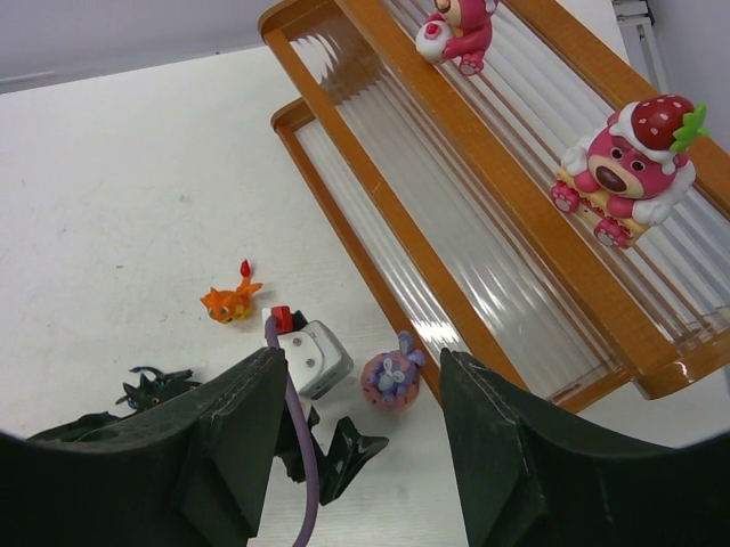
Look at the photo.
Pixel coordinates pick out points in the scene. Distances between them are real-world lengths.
range the point at (x=261, y=227) to the point at (x=373, y=22)	35.5 centimeters
the point at (x=70, y=234) camera range	65.5 centimeters
the point at (x=26, y=244) camera distance	66.5 centimeters
the point at (x=594, y=266) depth (from camera)	21.3 centimeters
front-most of the point at (x=373, y=22), the point at (x=261, y=227)	the point at (x=373, y=22)
the point at (x=384, y=407) depth (from camera)	48.3 centimeters
camera-to-point at (x=403, y=73) distance	26.9 centimeters
